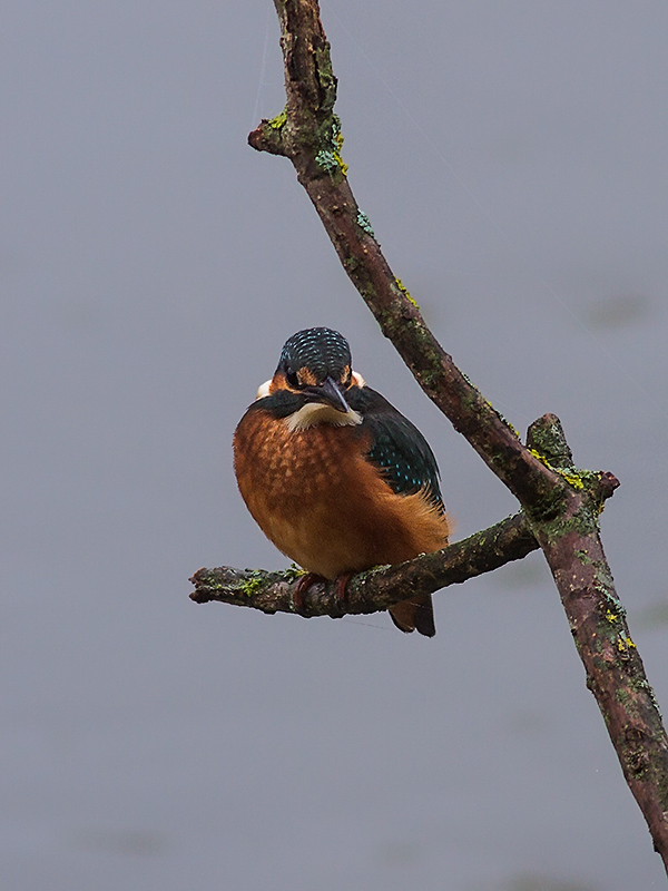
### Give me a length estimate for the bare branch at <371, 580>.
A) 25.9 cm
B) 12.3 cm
B) 12.3 cm

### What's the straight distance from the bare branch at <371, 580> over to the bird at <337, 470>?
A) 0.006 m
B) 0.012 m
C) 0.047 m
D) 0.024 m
C) 0.047 m

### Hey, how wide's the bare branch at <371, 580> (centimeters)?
1.4 cm.

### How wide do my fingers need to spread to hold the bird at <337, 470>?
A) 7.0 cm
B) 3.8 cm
A) 7.0 cm

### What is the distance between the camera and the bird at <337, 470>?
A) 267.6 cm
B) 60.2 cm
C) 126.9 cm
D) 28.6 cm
B) 60.2 cm

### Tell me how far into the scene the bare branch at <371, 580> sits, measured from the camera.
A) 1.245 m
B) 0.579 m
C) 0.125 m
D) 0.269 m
B) 0.579 m

